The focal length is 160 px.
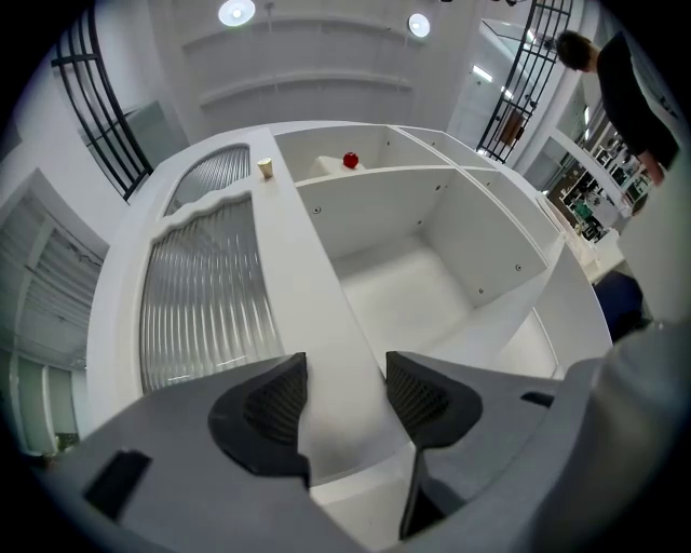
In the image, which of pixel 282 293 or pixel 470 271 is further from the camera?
pixel 470 271

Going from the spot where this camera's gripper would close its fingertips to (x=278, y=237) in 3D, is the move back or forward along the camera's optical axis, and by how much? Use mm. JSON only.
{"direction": "forward", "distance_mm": 33}

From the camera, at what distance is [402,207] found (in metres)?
0.38

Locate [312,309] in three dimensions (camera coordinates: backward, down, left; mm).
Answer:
(-110, 23, 24)

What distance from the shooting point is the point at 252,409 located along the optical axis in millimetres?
45

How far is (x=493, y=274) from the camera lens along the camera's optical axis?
1.067ft

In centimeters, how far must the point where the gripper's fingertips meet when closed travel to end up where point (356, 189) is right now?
27.2

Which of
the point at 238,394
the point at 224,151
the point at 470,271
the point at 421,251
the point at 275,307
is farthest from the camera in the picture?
the point at 421,251

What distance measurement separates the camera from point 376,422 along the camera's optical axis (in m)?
0.09

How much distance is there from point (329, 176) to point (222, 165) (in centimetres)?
22.8

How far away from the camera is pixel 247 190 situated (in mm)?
188

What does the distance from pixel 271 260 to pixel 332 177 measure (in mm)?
194

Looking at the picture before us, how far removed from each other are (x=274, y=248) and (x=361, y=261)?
1.088 ft

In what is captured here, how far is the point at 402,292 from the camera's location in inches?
16.32

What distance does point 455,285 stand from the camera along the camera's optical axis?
43.4 cm

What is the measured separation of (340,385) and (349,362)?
0.02 meters

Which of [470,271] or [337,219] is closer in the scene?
[337,219]

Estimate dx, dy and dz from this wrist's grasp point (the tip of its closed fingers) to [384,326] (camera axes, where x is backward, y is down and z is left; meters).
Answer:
(-0.261, 0.068, -0.082)

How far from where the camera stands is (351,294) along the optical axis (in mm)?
402

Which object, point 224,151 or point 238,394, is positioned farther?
point 224,151

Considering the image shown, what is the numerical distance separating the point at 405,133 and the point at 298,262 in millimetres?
587

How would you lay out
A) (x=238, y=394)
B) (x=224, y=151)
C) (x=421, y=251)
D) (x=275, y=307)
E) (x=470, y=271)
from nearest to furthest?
(x=238, y=394), (x=275, y=307), (x=224, y=151), (x=470, y=271), (x=421, y=251)

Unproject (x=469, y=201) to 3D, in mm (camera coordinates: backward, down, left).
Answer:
(-324, -182, -298)

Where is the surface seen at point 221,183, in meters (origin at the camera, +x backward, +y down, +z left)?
(-0.212, -0.156, 0.210)

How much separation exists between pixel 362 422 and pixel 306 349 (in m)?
0.06

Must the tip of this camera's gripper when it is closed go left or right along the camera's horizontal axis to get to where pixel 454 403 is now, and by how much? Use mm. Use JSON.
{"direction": "right", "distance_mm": 29}

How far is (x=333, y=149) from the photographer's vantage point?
1.502 feet
